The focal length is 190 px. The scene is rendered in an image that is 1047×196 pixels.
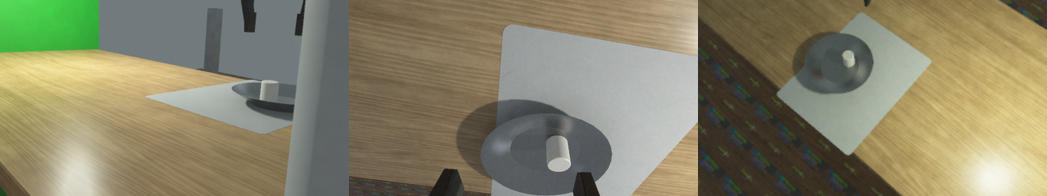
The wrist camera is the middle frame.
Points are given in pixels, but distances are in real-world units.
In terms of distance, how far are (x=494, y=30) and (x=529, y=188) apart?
26.9cm

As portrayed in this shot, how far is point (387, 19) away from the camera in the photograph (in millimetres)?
203

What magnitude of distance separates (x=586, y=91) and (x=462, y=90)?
0.506 ft

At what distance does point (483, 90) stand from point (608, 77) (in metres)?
0.15

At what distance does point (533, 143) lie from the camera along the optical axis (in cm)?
29.2

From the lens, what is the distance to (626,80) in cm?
22.4

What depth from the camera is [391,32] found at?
210 millimetres

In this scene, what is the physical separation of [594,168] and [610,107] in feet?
0.36

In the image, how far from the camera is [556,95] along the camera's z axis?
0.24m

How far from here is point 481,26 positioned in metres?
0.20

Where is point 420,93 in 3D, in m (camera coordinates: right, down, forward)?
(-0.132, -0.006, 0.255)

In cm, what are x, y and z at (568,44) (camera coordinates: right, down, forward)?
(4.8, -5.6, 20.4)

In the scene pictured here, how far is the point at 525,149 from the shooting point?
0.30m

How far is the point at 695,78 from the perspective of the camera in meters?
0.22

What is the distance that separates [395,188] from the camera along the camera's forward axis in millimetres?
2140

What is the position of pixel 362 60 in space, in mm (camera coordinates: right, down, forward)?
(-185, -43, 233)
